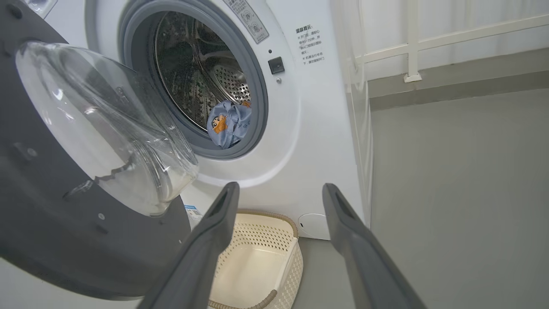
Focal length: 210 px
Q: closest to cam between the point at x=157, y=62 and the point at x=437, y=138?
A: The point at x=157, y=62
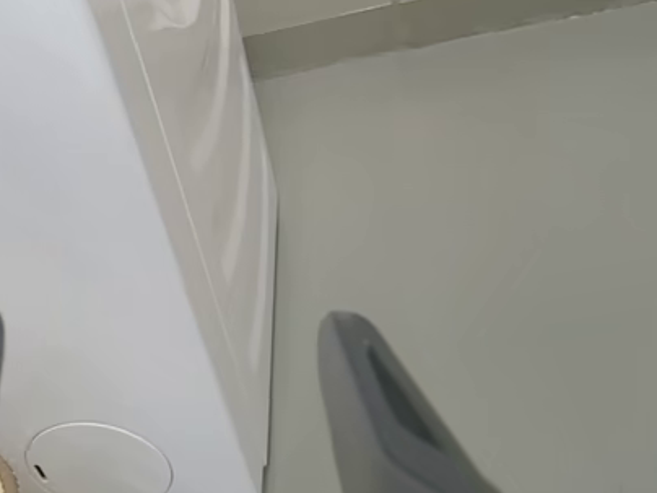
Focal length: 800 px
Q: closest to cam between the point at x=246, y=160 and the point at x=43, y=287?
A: The point at x=43, y=287
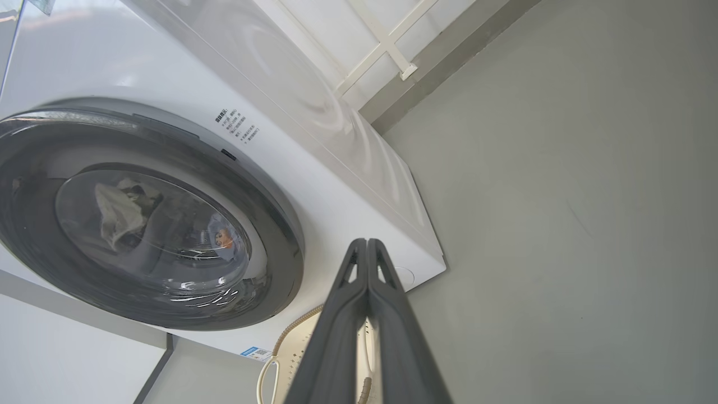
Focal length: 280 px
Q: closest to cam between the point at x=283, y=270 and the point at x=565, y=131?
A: The point at x=283, y=270
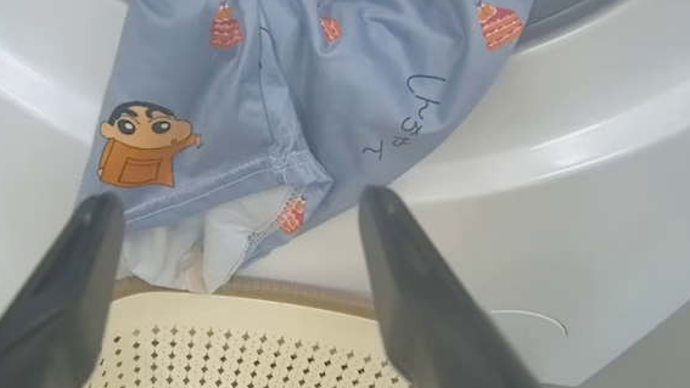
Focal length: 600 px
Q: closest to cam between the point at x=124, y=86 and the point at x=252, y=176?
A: The point at x=124, y=86
